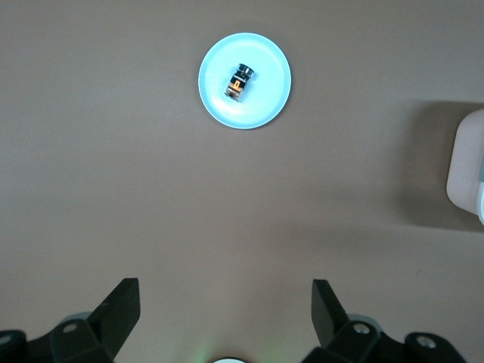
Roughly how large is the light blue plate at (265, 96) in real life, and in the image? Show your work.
True span ≈ 18.6 cm
Edge pixels: (244, 33), (244, 128)
Span in the image = 128 − 33 = 95 px
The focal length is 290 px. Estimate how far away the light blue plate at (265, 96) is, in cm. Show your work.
Distance from the camera = focal length × true span ÷ span in the image = 290 × 18.6 ÷ 95 = 56.8 cm
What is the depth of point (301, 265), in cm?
64.9
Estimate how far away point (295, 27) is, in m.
0.578
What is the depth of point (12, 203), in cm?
68.1
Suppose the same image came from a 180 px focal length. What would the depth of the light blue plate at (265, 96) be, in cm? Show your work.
Distance from the camera = focal length × true span ÷ span in the image = 180 × 18.6 ÷ 95 = 35.2 cm
